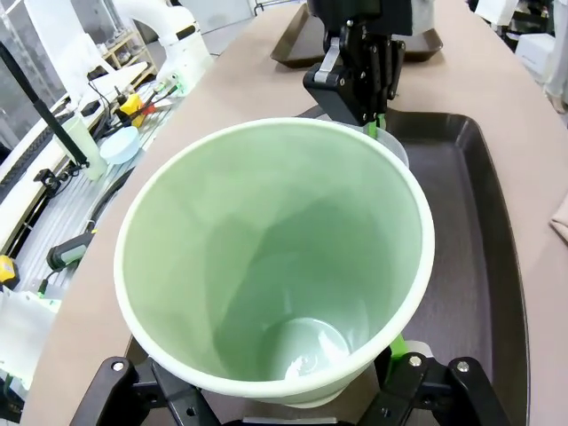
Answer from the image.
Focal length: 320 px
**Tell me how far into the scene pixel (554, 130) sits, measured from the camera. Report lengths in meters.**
0.291 meters

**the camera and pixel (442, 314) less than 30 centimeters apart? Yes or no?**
yes

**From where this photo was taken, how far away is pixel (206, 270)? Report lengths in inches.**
5.1 inches

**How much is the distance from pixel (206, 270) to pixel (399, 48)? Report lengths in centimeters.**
24.2 centimeters

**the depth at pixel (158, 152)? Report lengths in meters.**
0.439 meters

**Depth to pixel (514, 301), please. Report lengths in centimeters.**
18.0 centimeters

